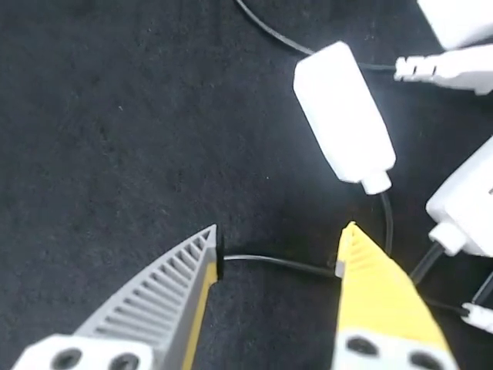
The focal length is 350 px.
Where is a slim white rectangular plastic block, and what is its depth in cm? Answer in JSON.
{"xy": [331, 89], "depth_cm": 12.7}
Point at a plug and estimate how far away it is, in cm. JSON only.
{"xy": [461, 206], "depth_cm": 12.7}
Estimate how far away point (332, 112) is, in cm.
12.7
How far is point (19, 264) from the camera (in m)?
0.166
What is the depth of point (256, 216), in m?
0.155
